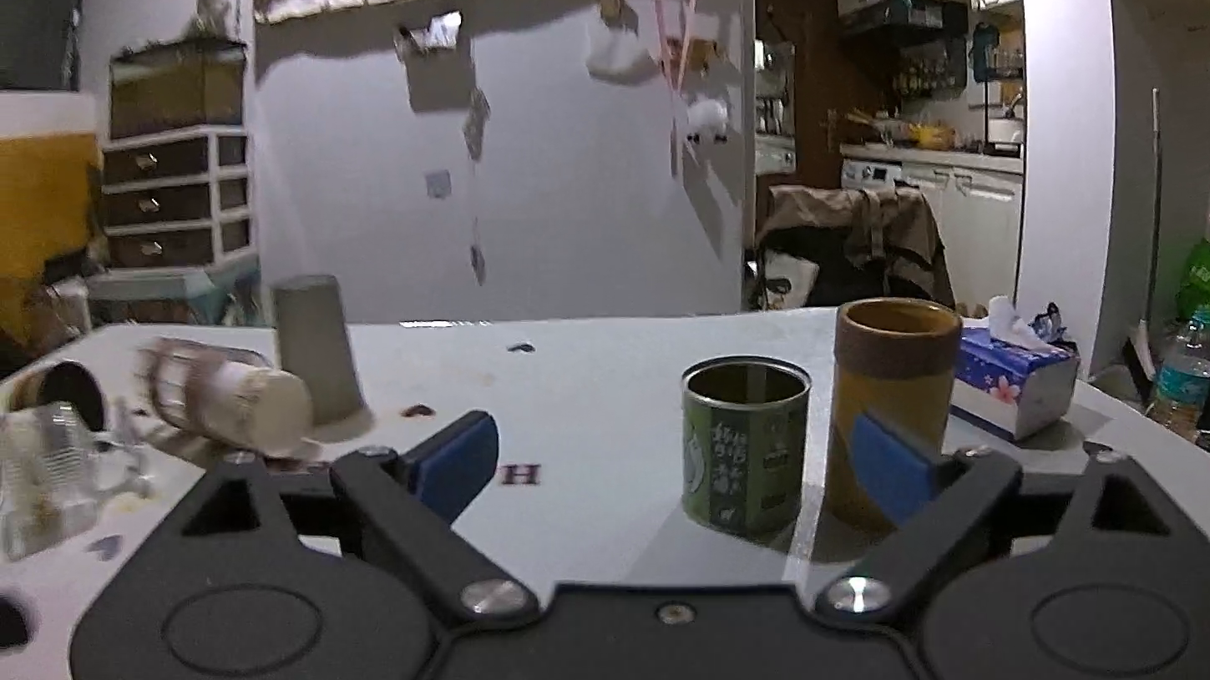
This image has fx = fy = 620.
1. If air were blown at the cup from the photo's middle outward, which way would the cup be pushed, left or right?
right
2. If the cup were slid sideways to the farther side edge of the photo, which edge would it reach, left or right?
left
